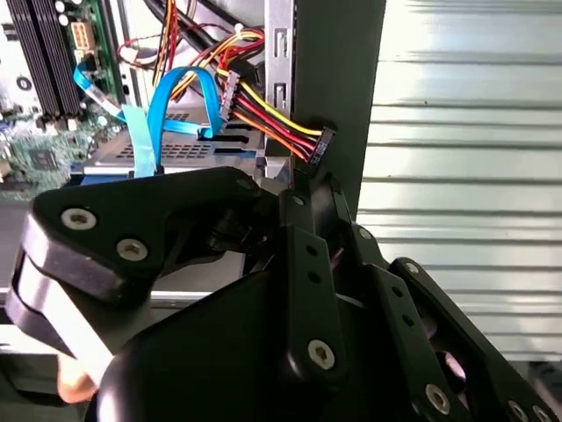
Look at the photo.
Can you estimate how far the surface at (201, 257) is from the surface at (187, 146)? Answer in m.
The direct distance between the surface at (187, 146) and the surface at (201, 257) works out to 0.140 m.
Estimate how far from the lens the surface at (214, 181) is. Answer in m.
The surface at (214, 181) lies at roughly 0.110 m from the camera.
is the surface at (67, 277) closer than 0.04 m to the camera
Nope.
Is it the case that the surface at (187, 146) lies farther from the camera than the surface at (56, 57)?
Nope.
